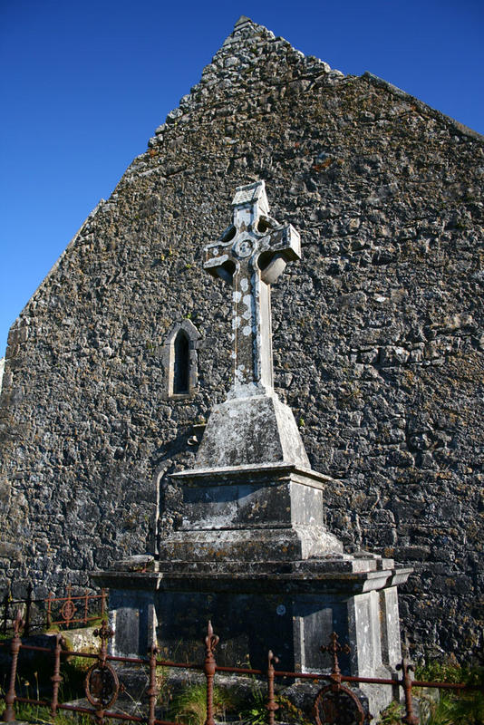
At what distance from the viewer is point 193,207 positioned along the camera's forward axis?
34.6 feet

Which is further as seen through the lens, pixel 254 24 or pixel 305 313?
pixel 254 24

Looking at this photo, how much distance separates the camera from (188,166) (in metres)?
10.8

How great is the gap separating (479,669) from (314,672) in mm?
3573

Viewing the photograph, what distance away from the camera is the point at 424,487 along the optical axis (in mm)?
7648

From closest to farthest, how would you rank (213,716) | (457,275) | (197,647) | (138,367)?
1. (213,716)
2. (197,647)
3. (457,275)
4. (138,367)

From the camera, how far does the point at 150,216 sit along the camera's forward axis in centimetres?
1090

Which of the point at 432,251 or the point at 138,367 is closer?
the point at 432,251

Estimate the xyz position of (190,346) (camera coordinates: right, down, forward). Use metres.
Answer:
(-0.85, -0.26, 9.78)

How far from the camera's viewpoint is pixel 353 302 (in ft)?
28.8

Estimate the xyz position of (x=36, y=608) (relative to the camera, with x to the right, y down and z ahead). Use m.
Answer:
(-3.30, 3.96, 9.53)

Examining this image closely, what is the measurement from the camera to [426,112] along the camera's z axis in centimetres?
914

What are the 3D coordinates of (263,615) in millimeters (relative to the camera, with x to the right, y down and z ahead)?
(139, 1653, 3863)

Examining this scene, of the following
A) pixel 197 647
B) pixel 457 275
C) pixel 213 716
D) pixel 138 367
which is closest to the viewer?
pixel 213 716

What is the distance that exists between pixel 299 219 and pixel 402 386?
3.24 metres

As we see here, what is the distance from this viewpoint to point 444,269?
8359 millimetres

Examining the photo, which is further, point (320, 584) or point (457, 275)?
point (457, 275)

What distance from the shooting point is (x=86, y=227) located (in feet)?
37.9

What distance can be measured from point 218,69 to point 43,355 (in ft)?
20.5

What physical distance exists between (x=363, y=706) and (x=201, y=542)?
4.92 feet

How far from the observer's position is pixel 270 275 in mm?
5262

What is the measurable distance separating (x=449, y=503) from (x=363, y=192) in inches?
189

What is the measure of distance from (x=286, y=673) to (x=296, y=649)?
0.55m
